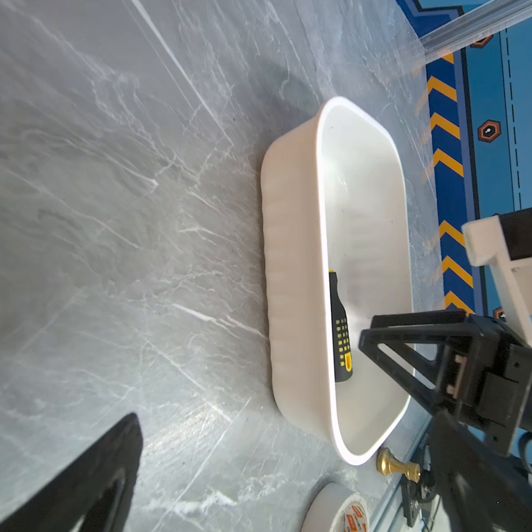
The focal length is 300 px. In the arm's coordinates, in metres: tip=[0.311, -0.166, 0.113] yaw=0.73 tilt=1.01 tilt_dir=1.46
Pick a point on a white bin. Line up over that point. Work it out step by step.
White bin: pixel (332, 181)
Where the gripper would land: (143, 382)
Offset right in the picture ≈ 0.184 m
Offset up in the picture ≈ 0.158 m
Picture right, in the arm's axes = (cos(yaw), sin(yaw)) = (cos(0.73), sin(0.73)) = (0.745, 0.667)
Picture up, in the arm's axes = (-sin(yaw), cos(yaw)) = (-0.667, 0.745)
Move = offset right × picture right + offset up × picture up = 0.184 × (0.745, 0.667) + 0.158 × (-0.667, 0.745) = (0.032, 0.240) m
Goal = tip + move = (0.311, -0.166) + (0.032, 0.240) = (0.343, 0.074) m
Distance to move = √(0.032² + 0.240²) = 0.242 m
Lined up before the move (within 0.02 m)? 0.242 ≥ 0.02, so no
